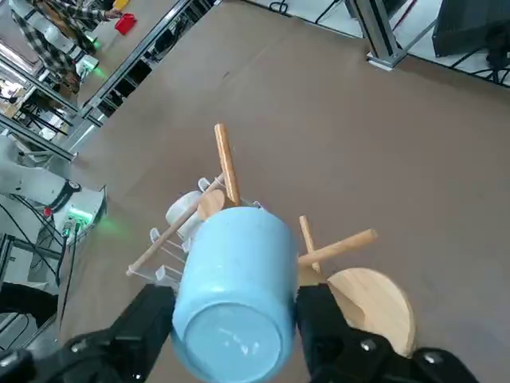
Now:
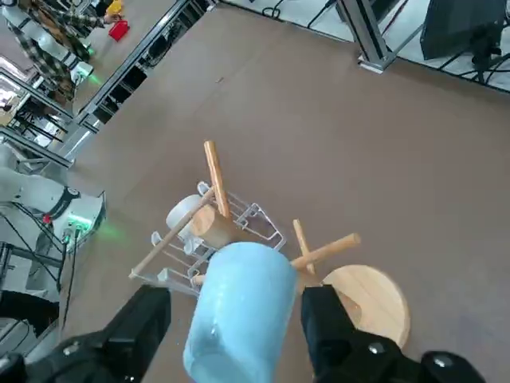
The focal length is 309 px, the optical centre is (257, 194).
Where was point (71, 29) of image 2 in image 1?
[76, 21]
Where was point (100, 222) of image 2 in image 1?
[100, 216]
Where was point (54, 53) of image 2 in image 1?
[59, 46]
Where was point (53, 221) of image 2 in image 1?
[54, 214]
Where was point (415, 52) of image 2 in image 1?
[426, 49]
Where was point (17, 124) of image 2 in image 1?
[23, 116]
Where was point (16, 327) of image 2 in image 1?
[16, 319]
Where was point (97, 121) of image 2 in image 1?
[102, 115]
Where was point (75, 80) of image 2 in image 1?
[80, 74]
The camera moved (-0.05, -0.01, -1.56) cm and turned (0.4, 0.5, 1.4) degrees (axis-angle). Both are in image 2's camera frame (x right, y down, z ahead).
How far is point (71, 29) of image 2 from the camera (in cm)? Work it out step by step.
In image 1: (76, 21)
Lens distortion: small
Without the rotation = (76, 21) rotated by (-0.4, -0.5, -1.4) degrees = (69, 27)
Shift in x = 69 − 71 = -2 px, too small to triangulate
Estimated depth ≈ 299.5 cm
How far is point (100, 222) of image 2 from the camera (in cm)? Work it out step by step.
In image 1: (100, 216)
Lens distortion: small
Without the rotation = (100, 216) rotated by (-0.4, -0.5, -1.4) degrees = (97, 222)
Shift in x = 97 − 100 = -3 px, too small to triangulate
Estimated depth ≈ 115.3 cm
